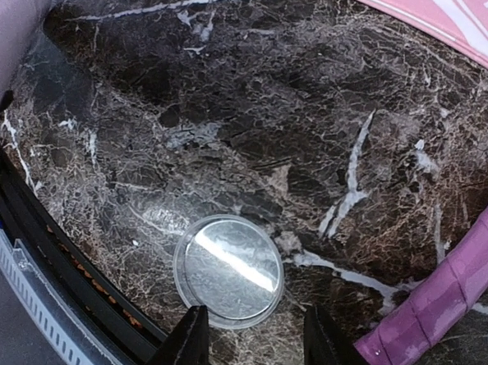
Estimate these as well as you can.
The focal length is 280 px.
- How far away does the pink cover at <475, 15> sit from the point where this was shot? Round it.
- It's about 12 centimetres away.
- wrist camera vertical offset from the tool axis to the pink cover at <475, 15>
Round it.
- Approximately 13 centimetres up.
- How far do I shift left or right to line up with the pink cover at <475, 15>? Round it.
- Roughly 14 centimetres to the right.
